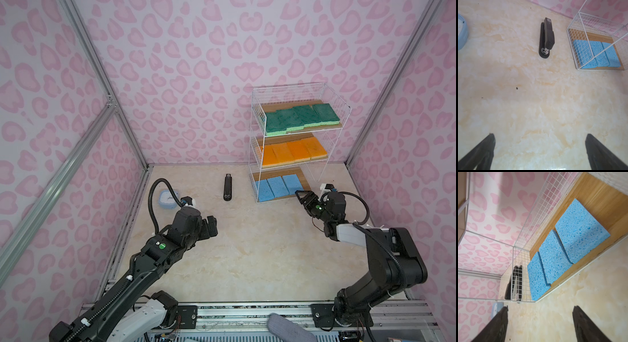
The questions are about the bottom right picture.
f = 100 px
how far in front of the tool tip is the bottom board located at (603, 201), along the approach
approx. 13.5 cm

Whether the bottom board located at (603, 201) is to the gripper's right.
yes

